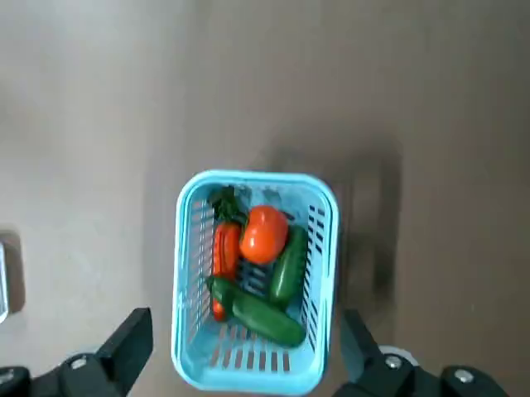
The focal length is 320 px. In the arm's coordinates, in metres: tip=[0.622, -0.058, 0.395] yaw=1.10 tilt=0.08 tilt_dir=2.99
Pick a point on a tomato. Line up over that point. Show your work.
Tomato: at (262, 235)
Spot straight below the gripper: (266, 229)
Gap right in the picture ≈ -0.006 m
Gap up in the picture ≈ -0.009 m
Picture right, in the arm's axes = (cos(yaw), sin(yaw)) = (cos(1.10), sin(1.10)) = (0.454, 0.891)
Picture up, in the arm's axes = (-sin(yaw), cos(yaw)) = (-0.891, 0.454)
Move = gap right · picture right + gap up · picture up = -0.006 · (0.454, 0.891) + (-0.009) · (-0.891, 0.454) = (0.005, -0.009) m
Target = tip + move = (0.622, -0.058) + (0.005, -0.009) = (0.627, -0.067) m
Distance to move = √(0.005² + (-0.009)²) = 0.010 m
Already lined up (within 0.02 m)? 0.010 < 0.02, so yes
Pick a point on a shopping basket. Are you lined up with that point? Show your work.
Shopping basket: at (193, 331)
Spot straight below the gripper: (266, 229)
Gap right in the picture ≈ -0.104 m
Gap up in the picture ≈ -0.142 m
Picture right, in the arm's axes = (cos(yaw), sin(yaw)) = (cos(1.10), sin(1.10)) = (0.454, 0.891)
Picture up, in the arm's axes = (-sin(yaw), cos(yaw)) = (-0.891, 0.454)
Move = gap right · picture right + gap up · picture up = -0.104 · (0.454, 0.891) + (-0.142) · (-0.891, 0.454) = (0.079, -0.157) m
Target = tip + move = (0.622, -0.058) + (0.079, -0.157) = (0.701, -0.215) m
Distance to move = √(0.079² + (-0.157)²) = 0.176 m
Lined up (within 0.02 m)? 0.176 ≥ 0.02, so no
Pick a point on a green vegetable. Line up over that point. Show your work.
Green vegetable: at (267, 317)
Spot straight below the gripper: (266, 229)
Gap right in the picture ≈ 0.000 m
Gap up in the picture ≈ -0.131 m
Picture right, in the arm's axes = (cos(yaw), sin(yaw)) = (cos(1.10), sin(1.10)) = (0.454, 0.891)
Picture up, in the arm's axes = (-sin(yaw), cos(yaw)) = (-0.891, 0.454)
Move = gap right · picture right + gap up · picture up = 0.000 · (0.454, 0.891) + (-0.131) · (-0.891, 0.454) = (0.117, -0.059) m
Target = tip + move = (0.622, -0.058) + (0.117, -0.059) = (0.739, -0.117) m
Distance to move = √(0.117² + (-0.059)²) = 0.131 m
Already lined up (within 0.02 m)? 0.131 ≥ 0.02, so no
